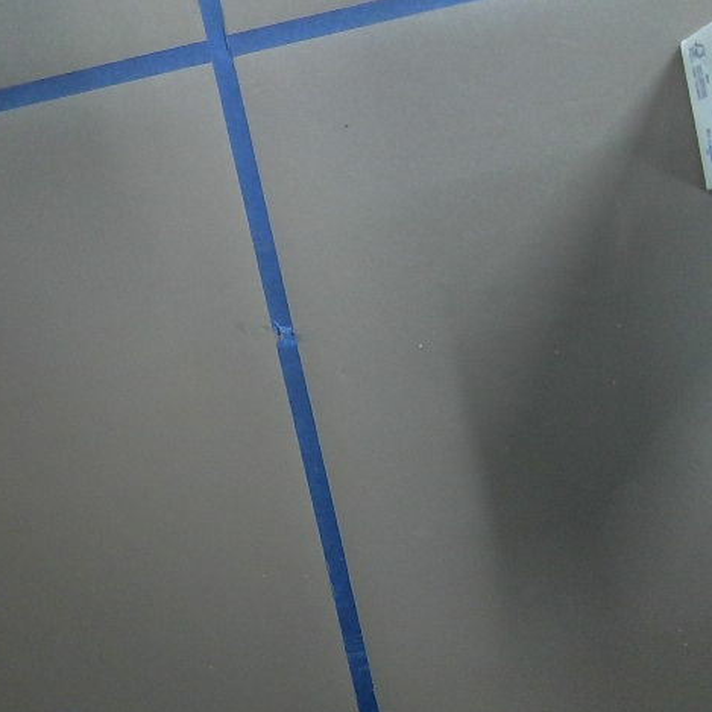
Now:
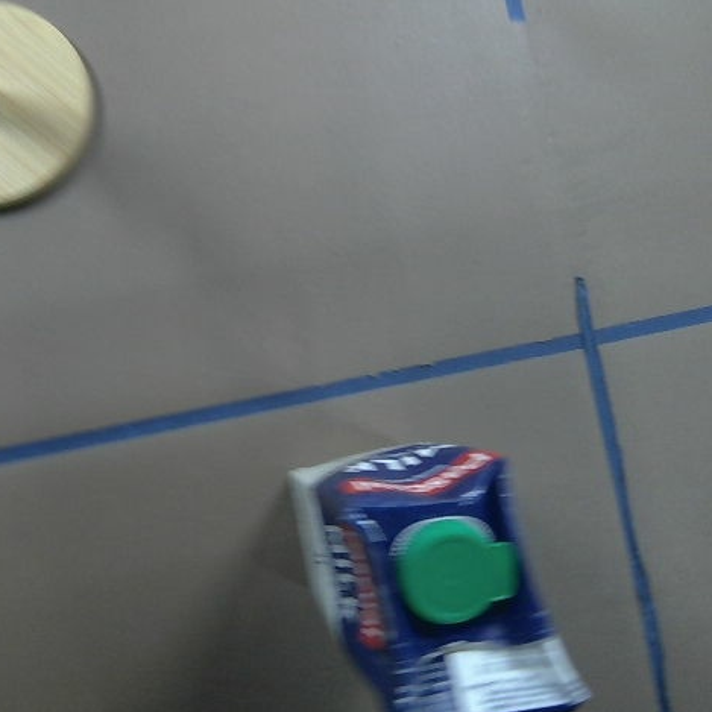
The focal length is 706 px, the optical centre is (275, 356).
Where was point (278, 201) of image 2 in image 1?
out of view
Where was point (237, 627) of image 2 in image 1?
[612, 237]
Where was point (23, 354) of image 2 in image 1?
out of view
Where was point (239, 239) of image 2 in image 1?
out of view
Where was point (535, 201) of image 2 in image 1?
out of view
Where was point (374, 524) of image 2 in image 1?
out of view
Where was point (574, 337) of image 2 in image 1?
out of view
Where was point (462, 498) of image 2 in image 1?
out of view
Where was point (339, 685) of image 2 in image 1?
out of view
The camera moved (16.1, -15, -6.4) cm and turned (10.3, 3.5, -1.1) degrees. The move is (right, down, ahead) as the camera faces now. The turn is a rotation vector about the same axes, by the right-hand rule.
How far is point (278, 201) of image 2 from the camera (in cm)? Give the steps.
In image 1: out of view, so can't triangulate
Depth by eye ≈ 43.1 cm
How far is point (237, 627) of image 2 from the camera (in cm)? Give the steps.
In image 1: (612, 237)
Lens distortion: small
Corrected for the turn = (612, 237) rotated by (-10.3, -3.5, 1.1) degrees = (557, 372)
Shift in x = 557 − 237 = 320 px
Pixels from centre = 557 − 275 = 282 px
Depth = (focal length × move right − pixels from centre × move ahead) ÷ shift = (706 × 16.1 − 282 × (-6.4)) ÷ 320 = (11366.6 − (-1804.8)) ÷ 320 = 13171.4 ÷ 320 = 41.2 cm
